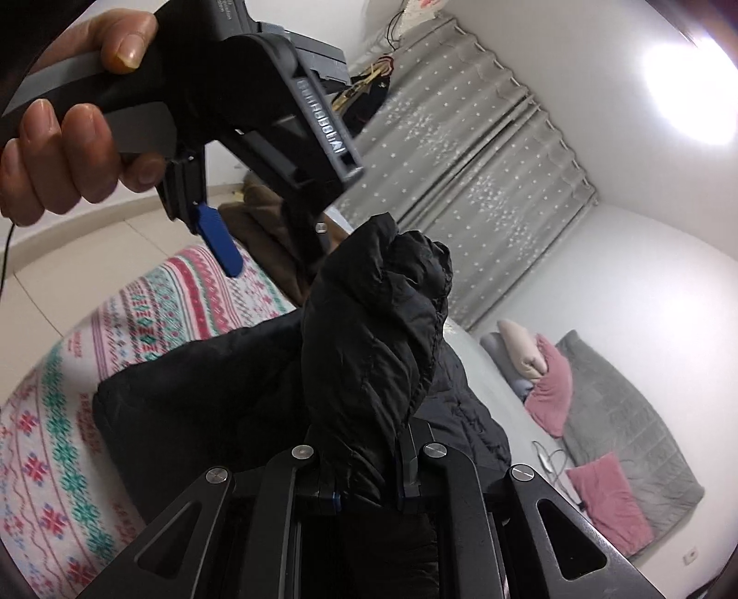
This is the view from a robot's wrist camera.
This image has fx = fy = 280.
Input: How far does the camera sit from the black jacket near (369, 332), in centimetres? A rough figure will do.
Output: Looks like 9 centimetres.
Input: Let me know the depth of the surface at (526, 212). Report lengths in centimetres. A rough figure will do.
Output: Estimated at 231 centimetres.
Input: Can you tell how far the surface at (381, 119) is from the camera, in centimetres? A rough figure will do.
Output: 187 centimetres or so.
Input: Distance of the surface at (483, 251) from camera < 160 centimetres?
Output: No.
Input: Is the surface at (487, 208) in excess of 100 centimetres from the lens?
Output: Yes.
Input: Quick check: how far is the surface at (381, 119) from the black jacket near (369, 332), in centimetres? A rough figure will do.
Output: The distance is about 243 centimetres.
